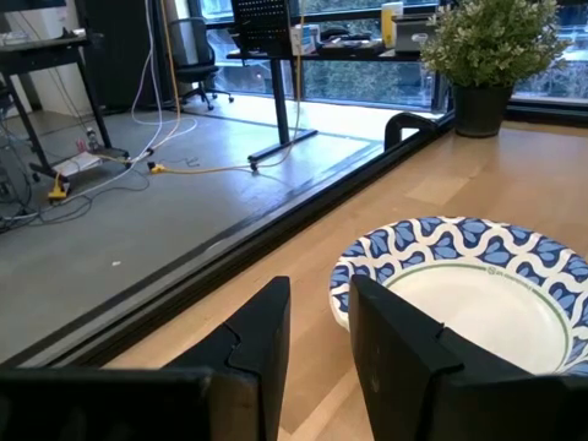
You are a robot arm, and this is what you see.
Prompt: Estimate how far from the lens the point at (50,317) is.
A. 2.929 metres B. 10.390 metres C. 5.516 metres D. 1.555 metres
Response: D. 1.555 metres

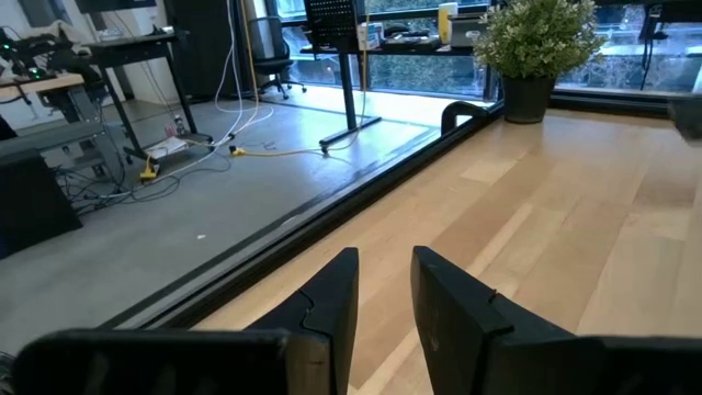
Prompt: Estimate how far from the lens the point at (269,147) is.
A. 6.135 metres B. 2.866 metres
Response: B. 2.866 metres

